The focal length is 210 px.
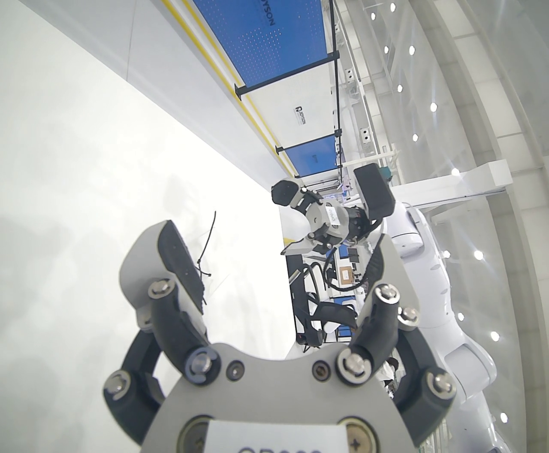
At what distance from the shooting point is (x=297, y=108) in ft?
8.646

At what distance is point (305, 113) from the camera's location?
2725mm

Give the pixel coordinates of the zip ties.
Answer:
(208,240)

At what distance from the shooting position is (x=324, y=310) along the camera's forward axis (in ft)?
5.084

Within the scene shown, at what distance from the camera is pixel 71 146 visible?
0.651 ft

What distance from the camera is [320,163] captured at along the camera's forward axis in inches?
156.22

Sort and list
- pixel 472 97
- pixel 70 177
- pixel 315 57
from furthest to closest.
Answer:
pixel 472 97
pixel 315 57
pixel 70 177

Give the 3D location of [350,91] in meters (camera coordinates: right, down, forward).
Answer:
(1.694, -3.226, 4.791)

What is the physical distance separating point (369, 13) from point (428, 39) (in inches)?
73.39

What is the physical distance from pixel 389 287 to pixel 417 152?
6018mm

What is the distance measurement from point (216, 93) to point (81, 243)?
2.097m

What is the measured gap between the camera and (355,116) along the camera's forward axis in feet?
16.149

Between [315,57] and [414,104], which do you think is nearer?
[315,57]

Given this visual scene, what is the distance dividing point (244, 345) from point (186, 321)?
0.439 m

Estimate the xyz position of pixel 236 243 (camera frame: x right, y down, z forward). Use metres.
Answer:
(-0.104, 0.041, 0.507)

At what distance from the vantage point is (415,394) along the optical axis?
60mm

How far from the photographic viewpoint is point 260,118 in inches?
109.23

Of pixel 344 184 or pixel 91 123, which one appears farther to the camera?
pixel 344 184
